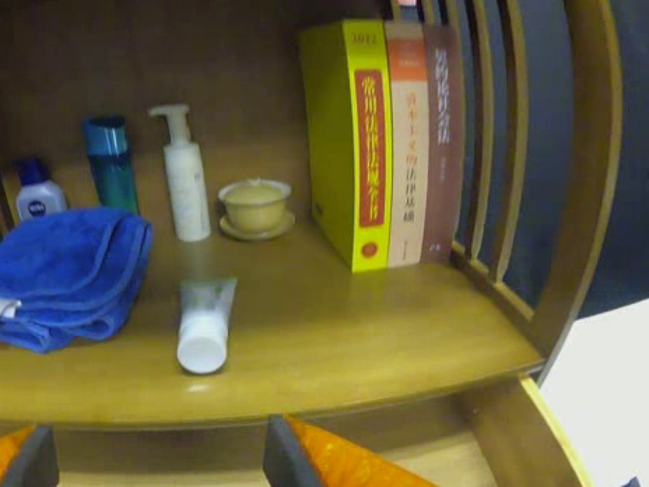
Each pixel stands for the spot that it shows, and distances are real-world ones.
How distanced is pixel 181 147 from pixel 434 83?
296mm

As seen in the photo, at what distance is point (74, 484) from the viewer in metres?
0.331

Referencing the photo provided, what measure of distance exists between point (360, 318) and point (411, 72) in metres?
0.257

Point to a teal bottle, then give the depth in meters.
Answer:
[109, 163], 0.499 meters

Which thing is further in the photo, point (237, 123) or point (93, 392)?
point (237, 123)

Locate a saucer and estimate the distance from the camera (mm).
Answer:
(258, 233), 555 mm

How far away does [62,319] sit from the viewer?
343 millimetres

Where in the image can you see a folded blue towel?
(53, 274)

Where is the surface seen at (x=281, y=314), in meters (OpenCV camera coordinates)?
(-0.039, 0.076, 0.430)

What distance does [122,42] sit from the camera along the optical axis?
1.490 feet

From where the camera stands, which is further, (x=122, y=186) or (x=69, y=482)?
(x=122, y=186)

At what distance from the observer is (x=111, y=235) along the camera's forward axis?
422mm

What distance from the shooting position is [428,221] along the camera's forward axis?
47.1 cm

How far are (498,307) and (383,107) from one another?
0.788ft

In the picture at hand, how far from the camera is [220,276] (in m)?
0.486

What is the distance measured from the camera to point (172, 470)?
366 millimetres

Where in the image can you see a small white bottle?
(39,192)

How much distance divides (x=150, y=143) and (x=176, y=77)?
102 mm

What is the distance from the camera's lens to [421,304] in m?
0.448

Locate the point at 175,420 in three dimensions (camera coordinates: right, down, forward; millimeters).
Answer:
(-101, 150, 301)

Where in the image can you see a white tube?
[204,323]

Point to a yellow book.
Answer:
(351, 143)
